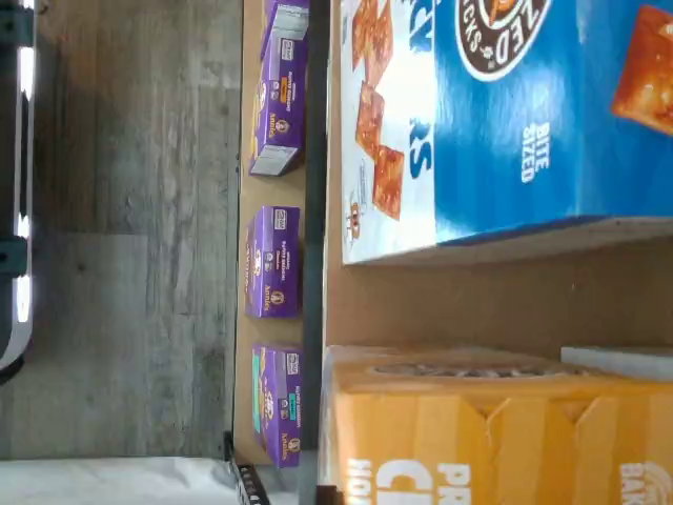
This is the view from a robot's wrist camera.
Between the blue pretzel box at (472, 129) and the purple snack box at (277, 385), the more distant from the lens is the purple snack box.
